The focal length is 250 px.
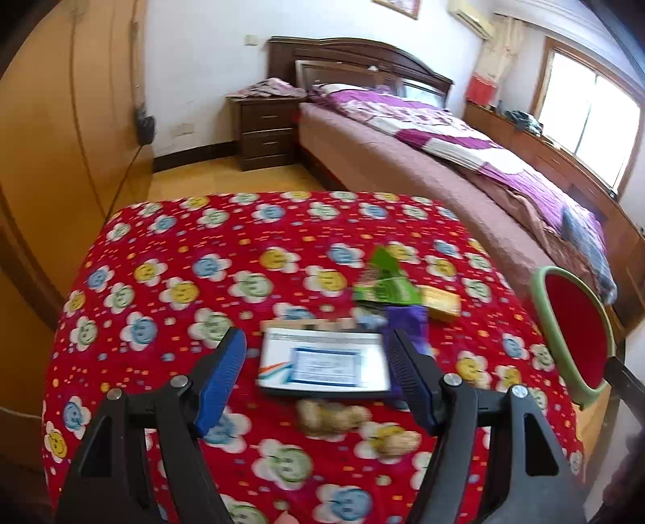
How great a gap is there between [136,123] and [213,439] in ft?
4.969

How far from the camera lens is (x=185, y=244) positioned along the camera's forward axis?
259 millimetres

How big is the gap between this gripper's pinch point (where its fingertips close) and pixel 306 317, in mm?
86

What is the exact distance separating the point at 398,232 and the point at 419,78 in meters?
2.597

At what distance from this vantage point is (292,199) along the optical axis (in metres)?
0.341

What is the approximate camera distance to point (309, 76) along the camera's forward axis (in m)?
1.428

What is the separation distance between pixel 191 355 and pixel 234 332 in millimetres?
103

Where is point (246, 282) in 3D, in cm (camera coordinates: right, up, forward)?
(-7.0, -1.5, 23.2)

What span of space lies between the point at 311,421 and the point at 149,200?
1.629 m

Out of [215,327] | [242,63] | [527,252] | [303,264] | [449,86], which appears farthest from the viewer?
[449,86]

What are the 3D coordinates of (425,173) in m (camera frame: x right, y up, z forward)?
(0.387, 0.341, 0.806)

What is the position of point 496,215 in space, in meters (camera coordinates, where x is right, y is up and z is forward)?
(0.585, 0.171, 0.657)

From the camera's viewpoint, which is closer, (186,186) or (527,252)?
(527,252)

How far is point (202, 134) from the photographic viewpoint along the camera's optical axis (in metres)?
1.515

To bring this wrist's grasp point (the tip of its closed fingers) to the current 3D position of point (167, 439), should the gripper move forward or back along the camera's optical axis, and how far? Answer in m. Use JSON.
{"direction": "back", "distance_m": 0.086}

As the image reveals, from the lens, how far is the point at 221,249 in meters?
0.260

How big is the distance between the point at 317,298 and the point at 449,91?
3.174m

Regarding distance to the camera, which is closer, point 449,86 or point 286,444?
point 286,444

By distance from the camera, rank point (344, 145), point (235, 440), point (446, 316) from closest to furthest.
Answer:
point (235, 440)
point (446, 316)
point (344, 145)

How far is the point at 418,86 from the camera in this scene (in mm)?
1883

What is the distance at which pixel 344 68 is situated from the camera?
149.4cm

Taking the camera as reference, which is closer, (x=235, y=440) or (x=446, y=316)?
(x=235, y=440)

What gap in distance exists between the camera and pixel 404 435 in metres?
0.140

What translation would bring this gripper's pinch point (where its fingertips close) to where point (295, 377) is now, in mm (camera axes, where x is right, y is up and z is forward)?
(-16, -40, 25)

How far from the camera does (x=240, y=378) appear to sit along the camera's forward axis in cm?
16.7

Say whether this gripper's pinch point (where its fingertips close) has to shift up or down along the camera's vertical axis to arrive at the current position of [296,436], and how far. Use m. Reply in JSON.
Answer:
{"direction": "down", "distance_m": 0.083}

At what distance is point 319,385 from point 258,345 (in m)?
0.063
